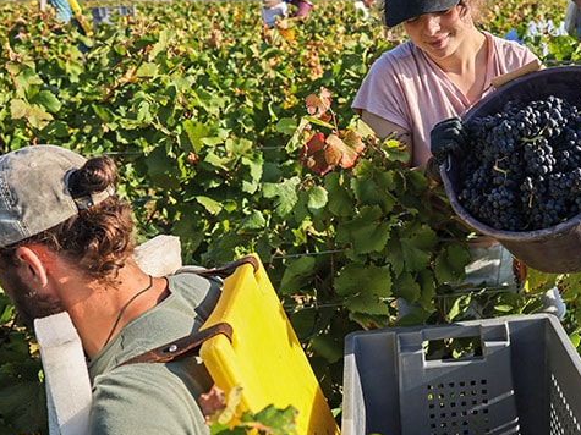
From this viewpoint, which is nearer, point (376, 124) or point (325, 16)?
point (376, 124)

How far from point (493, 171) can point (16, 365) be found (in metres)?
1.38

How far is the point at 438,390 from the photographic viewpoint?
6.64ft

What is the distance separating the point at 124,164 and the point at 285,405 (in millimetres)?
3350

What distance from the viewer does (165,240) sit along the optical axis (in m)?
1.96

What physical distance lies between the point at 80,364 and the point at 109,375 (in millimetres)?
50

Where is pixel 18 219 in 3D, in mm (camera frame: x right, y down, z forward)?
(-488, 3, 1622)

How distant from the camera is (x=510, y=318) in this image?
200cm

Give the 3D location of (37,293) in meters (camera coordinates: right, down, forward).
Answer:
(-0.47, 0.14, 1.68)

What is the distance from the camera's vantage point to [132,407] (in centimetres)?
139

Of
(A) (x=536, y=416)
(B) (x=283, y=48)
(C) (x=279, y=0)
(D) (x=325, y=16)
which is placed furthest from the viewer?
(D) (x=325, y=16)

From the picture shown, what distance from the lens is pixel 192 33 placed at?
809cm

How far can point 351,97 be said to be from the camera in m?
5.12

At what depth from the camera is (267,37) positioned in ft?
24.7

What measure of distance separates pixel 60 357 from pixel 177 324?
0.78 ft

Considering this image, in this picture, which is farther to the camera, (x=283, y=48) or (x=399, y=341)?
(x=283, y=48)

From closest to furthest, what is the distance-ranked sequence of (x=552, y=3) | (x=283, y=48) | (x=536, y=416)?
1. (x=536, y=416)
2. (x=283, y=48)
3. (x=552, y=3)

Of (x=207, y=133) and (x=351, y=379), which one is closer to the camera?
(x=351, y=379)

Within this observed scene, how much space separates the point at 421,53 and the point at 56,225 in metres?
1.12

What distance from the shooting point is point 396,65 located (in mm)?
2253

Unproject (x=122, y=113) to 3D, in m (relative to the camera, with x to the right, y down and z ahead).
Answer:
(-0.72, -0.45, 3.82)

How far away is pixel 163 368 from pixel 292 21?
8696mm

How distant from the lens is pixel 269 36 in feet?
24.1
